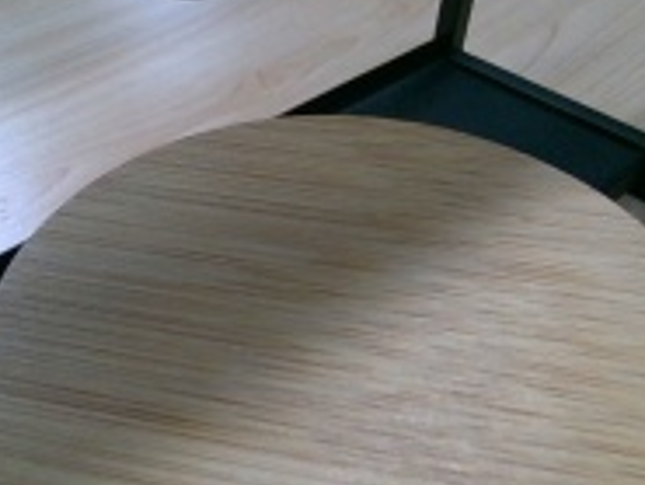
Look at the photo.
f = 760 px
> I need to know: is the surface at [172, 102] nearer the camera than the surface at [92, 451] is?
No
> Could you tell me how far apart the surface at [172, 102] and the surface at [552, 329] really are, in millimeters? No need to be exact. Reply in plain English.
Straight-line distance, the surface at [172, 102] to the surface at [552, 329]: 260 millimetres.
> Please tell me the depth of the surface at [116, 465] as seen from the camera. Measure in millimeters. No need to be exact. Use a full sentence.
The distance from the camera to the surface at [116, 465] is 62 millimetres.
> How far back from the lens is the surface at [291, 378], in millimeters? No need to be exact. Use a full sentence.
The estimated depth of the surface at [291, 378] from the camera is 71 millimetres.
> Distance from the surface at [92, 451] to the surface at [643, 451], in millimeters? No need to be exact. Use a full sentence.
From the surface at [643, 451] to the surface at [92, 451] it is 48 millimetres.
> What depth does the camera see the surface at [552, 329] at, in millimeters? No need to be exact. Use a full sentence.
Along the camera's viewing axis, the surface at [552, 329] is 79 millimetres out.
> How far away does the surface at [643, 451] sit from the point where this was shot, in millimeters? No need to be exact. Use a full sentence.
The distance between the lens and the surface at [643, 451] is 68 millimetres.
> Give me the range from the camera to the surface at [594, 263]. Measure in millimeters. No need to be exact. Use a full sentence.
In camera coordinates, the surface at [594, 263] has a depth of 87 millimetres.
